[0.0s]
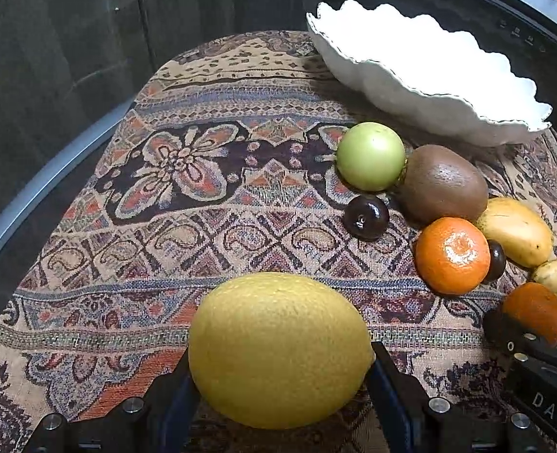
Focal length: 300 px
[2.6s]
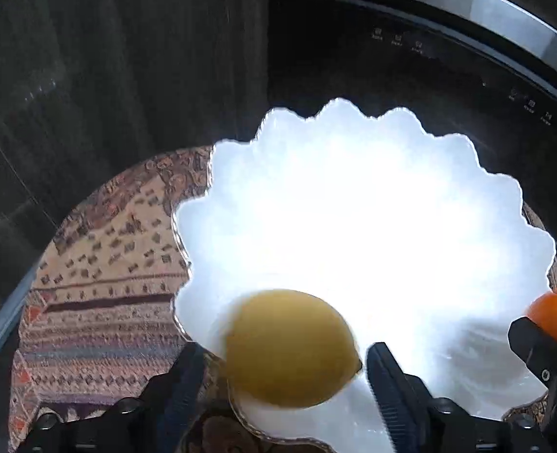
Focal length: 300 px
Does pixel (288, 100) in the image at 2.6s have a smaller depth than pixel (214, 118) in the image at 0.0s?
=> no
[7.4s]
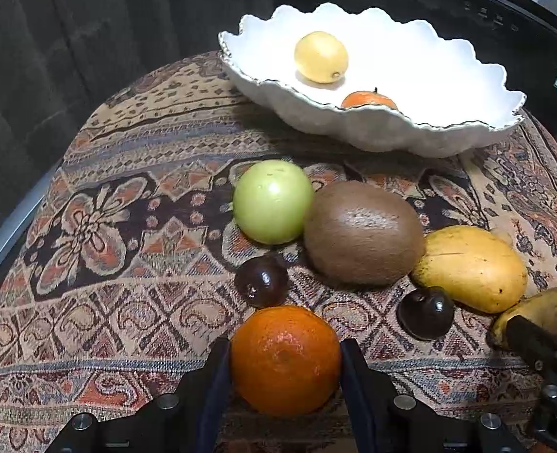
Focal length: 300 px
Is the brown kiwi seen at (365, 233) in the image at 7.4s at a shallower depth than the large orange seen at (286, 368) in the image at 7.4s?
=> no
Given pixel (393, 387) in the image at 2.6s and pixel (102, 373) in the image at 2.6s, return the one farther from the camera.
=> pixel (102, 373) in the image at 2.6s
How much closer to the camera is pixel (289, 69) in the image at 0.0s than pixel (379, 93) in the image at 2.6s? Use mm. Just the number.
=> 84
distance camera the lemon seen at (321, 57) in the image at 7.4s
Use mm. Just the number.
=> 251
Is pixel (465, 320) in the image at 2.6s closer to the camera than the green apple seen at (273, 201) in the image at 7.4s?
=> no
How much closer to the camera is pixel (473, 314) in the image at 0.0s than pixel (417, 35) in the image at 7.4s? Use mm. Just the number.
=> 138
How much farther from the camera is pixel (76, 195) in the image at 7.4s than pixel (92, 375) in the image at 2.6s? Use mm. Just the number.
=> 43
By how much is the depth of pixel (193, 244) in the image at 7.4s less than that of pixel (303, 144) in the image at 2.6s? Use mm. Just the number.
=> 68
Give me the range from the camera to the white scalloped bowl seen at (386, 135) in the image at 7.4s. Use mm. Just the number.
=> 168
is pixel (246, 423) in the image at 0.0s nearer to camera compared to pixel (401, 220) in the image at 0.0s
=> yes
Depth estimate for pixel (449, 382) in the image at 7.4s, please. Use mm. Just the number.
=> 121
